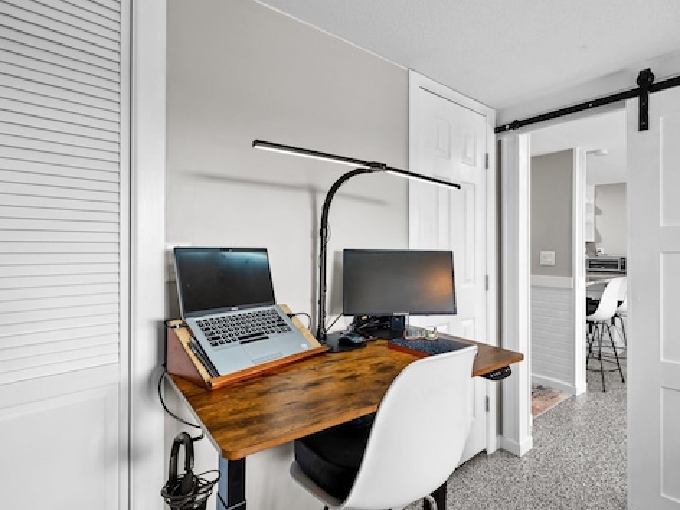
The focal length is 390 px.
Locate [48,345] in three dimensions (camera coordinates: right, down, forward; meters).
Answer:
(-0.83, 0.26, 1.22)

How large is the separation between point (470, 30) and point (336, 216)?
1011 millimetres

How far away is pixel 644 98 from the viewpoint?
1842mm

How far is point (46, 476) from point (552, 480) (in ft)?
7.88

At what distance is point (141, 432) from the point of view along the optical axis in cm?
133

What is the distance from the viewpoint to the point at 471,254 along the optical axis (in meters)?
2.45

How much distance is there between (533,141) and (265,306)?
3103 millimetres

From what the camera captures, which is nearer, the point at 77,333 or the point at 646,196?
the point at 77,333

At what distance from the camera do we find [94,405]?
1277 millimetres

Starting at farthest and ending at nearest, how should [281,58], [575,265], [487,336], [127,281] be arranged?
[575,265]
[487,336]
[281,58]
[127,281]

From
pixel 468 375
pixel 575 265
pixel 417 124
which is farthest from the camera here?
pixel 575 265

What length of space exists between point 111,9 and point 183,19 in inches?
8.4

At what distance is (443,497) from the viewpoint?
147cm

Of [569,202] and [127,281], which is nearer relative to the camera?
[127,281]

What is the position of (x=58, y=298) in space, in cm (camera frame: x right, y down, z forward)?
(-81, 13, 123)

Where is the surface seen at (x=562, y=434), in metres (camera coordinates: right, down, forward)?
(1.64, 1.32, 2.72)

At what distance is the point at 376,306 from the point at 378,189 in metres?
0.60

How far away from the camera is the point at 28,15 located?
1.20 meters

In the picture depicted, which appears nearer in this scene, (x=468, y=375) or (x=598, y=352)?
(x=468, y=375)

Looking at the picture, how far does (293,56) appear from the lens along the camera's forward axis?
66.9 inches

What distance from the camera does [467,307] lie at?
7.91 feet

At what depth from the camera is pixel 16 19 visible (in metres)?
1.19

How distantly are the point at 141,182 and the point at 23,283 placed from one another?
16.6 inches
